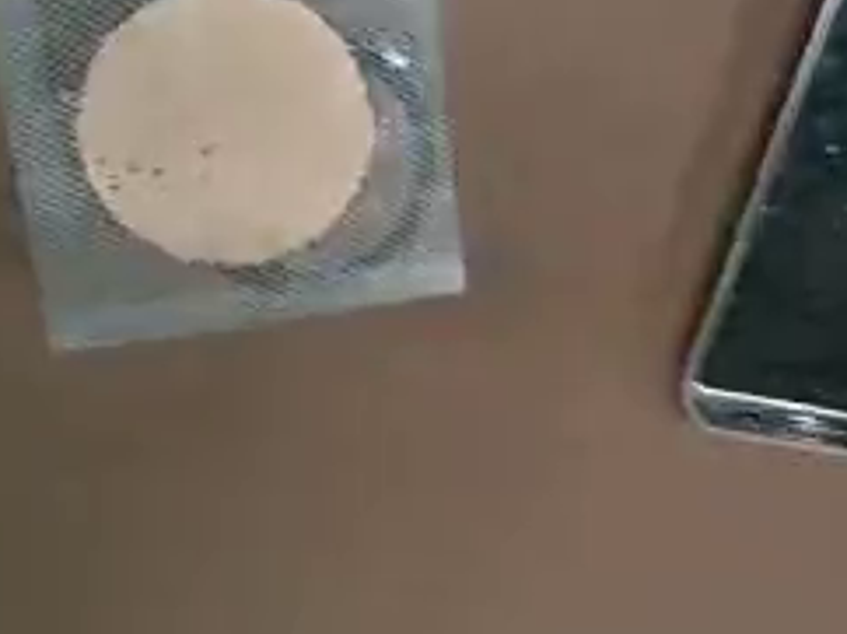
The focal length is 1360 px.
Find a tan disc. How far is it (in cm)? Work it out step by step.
Position in the image: (222, 110)
Endpoints: (78, 126), (372, 126)
Span in pixels = 372 - 78 = 294 px
Physical span ≈ 8.2 cm
Distance = focal length * physical span / span in pixels = 1360 * 8.2 / 294 = 37.9 cm
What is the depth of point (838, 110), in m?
0.614
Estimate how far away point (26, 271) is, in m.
0.509
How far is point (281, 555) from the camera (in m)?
0.597
